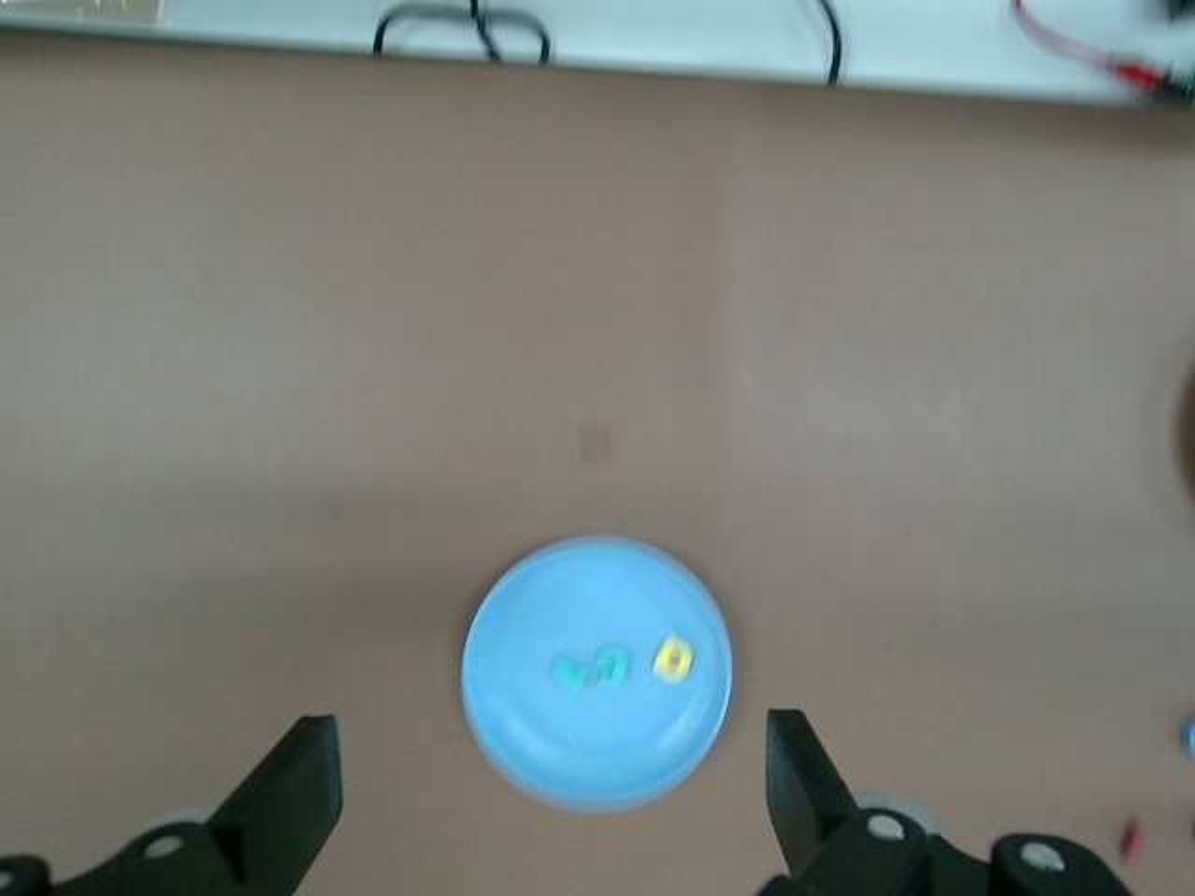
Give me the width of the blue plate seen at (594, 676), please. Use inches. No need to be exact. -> roughly 8 inches
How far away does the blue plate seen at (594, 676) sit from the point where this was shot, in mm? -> roughly 555 millimetres
